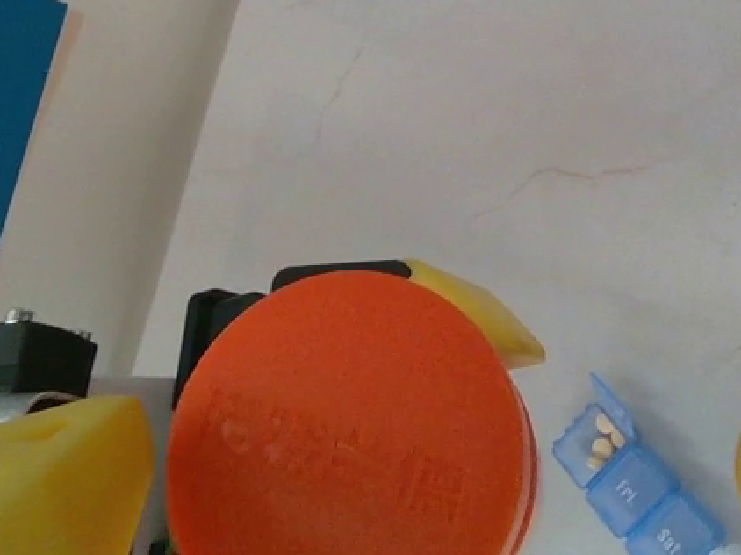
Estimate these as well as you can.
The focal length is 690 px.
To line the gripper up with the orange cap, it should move 1.2cm to the left and 0.0cm down.
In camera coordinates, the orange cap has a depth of 8.9cm.
